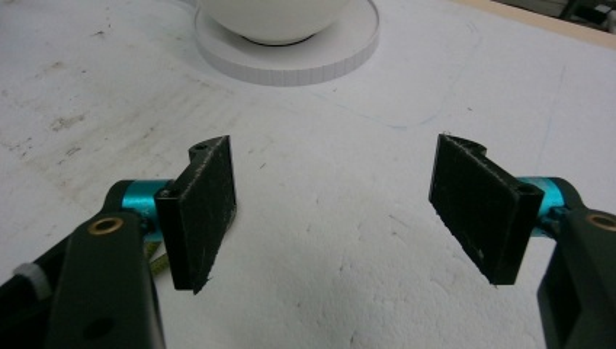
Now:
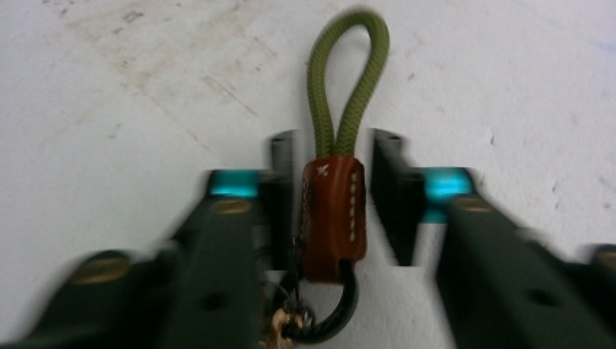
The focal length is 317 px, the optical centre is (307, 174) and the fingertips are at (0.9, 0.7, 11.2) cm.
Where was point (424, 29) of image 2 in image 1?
[274, 132]
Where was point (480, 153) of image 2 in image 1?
[307, 210]
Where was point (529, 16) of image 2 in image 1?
[347, 114]
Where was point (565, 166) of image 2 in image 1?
[366, 210]
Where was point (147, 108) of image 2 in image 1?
[76, 212]
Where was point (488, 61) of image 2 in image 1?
[317, 148]
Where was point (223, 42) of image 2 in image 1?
[134, 160]
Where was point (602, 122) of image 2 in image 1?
[393, 177]
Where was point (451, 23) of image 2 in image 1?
[293, 126]
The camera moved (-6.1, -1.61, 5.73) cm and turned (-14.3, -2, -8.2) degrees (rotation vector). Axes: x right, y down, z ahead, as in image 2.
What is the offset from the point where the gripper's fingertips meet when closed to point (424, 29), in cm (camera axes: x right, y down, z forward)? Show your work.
Match in image 1: (274, 132)
Lens distortion: small
Without the rotation = (274, 132) rotated by (14.3, 2, 8.2) degrees = (296, 44)
Disparity in x = 296 - 424 = -128 px
Pixels from centre = 296 - 307 = -11 px
Depth = (focal length * move right - pixels from centre * move ahead) / disparity = (317 * (-6.1) - (-11) * 5.73) / (-128) = (-1933.7 - (-63.03)) / (-128) = -1870.67 / (-128) = 14.6 cm
Right of the camera = (x - centre x) * depth / focal length = (424 - 307) * 14.6 / 317 = 5.4 cm
Down from the camera = (y - centre y) * depth / focal length = (29 - 174) * 14.6 / 317 = -6.7 cm
From the fingertips = (right, down, depth) - fingertips = (5.4, -6.7, 14.6) - (0.9, 0.7, 11.2) = (4.5, -7.4, 3.4) cm
If I closed now, would that point be between the fingertips? no
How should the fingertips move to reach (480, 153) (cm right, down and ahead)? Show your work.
Match in image 1: (307, 210)
Lens distortion: small
Without the rotation = (307, 210) rotated by (14.3, 2, 8.2) degrees = (319, 131)
Disparity in x = 319 - 480 = -161 px
Pixels from centre = 319 - 307 = 12 px
Depth = (focal length * move right - pixels from centre * move ahead) / disparity = (317 * (-6.1) - 12 * 5.73) / (-161) = (-1933.7 - 68.76) / (-161) = -2002.46 / (-161) = 12.4 cm
Right of the camera = (x - centre x) * depth / focal length = (480 - 307) * 12.4 / 317 = 6.8 cm
Down from the camera = (y - centre y) * depth / focal length = (153 - 174) * 12.4 / 317 = -0.8 cm
From the fingertips = (right, down, depth) - fingertips = (6.8, -0.8, 12.4) - (0.9, 0.7, 11.2) = (5.9, -1.5, 1.2) cm
If I closed now, would that point be between the fingertips? no
